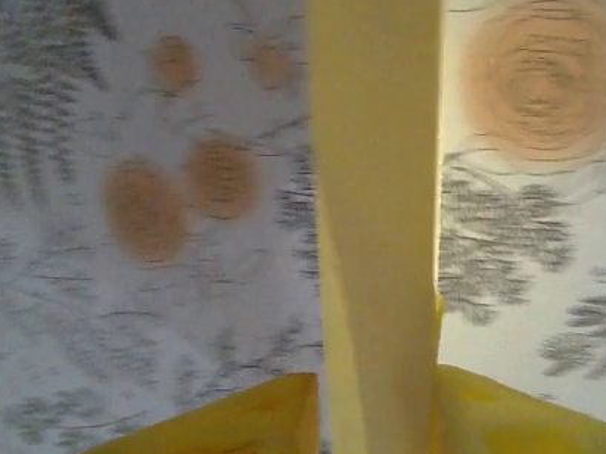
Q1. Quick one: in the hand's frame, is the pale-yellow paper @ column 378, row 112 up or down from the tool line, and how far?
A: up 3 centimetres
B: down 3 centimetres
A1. A: up 3 centimetres

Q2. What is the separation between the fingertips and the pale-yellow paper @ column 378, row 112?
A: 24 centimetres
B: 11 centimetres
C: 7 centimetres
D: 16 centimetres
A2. C: 7 centimetres

